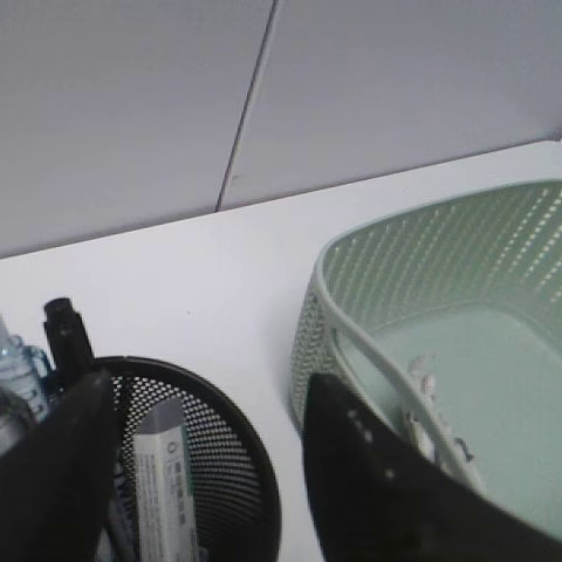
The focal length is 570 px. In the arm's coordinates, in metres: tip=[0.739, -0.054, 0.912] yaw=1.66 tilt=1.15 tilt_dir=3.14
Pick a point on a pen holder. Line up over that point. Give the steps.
Pen holder: pixel (220, 468)
Going straight down, the gripper lands at: (162, 516)
Error right in the picture ≈ 0.016 m
Error up in the picture ≈ 0.014 m
Picture right, in the arm's axes = (cos(yaw), sin(yaw)) = (cos(1.66), sin(1.66)) = (-0.089, 0.996)
Picture up, in the arm's axes = (-sin(yaw), cos(yaw)) = (-0.996, -0.089)
Move = error right × picture right + error up × picture up = 0.016 × (-0.089, 0.996) + 0.014 × (-0.996, -0.089) = (-0.015, 0.015) m
New position = tip + move = (0.739, -0.054) + (-0.015, 0.015) = (0.724, -0.039) m
Length of the move = √((-0.015)² + 0.015²) = 0.021 m
Lined up to begin with (within 0.02 m)? 0.021 ≥ 0.02, so no
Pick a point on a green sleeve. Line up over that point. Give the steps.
Green sleeve: pixel (168, 480)
Going straight down, the gripper lands at: (162, 516)
Error right in the picture ≈ 0.001 m
Error up in the picture ≈ 0.009 m
Picture right, in the arm's axes = (cos(yaw), sin(yaw)) = (cos(1.66), sin(1.66)) = (-0.089, 0.996)
Picture up, in the arm's axes = (-sin(yaw), cos(yaw)) = (-0.996, -0.089)
Move = error right × picture right + error up × picture up = 0.001 × (-0.089, 0.996) + 0.009 × (-0.996, -0.089) = (-0.009, 0.000) m
New position = tip + move = (0.739, -0.054) + (-0.009, 0.000) = (0.730, -0.054) m
Length of the move = √((-0.009)² + 0.000²) = 0.009 m
Lined up to begin with (within 0.02 m)? 0.009 < 0.02, so yes
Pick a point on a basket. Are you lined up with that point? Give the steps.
Basket: pixel (406, 282)
Going straight down, the gripper lands at: (162, 516)
Error right in the picture ≈ 0.132 m
Error up in the picture ≈ 0.148 m
Picture right, in the arm's axes = (cos(yaw), sin(yaw)) = (cos(1.66), sin(1.66)) = (-0.089, 0.996)
Picture up, in the arm's axes = (-sin(yaw), cos(yaw)) = (-0.996, -0.089)
Move = error right × picture right + error up × picture up = 0.132 × (-0.089, 0.996) + 0.148 × (-0.996, -0.089) = (-0.159, 0.118) m
New position = tip + move = (0.739, -0.054) + (-0.159, 0.118) = (0.580, 0.064) m
Length of the move = √((-0.159)² + 0.118²) = 0.198 m
Lined up (within 0.02 m)? 0.198 ≥ 0.02, so no
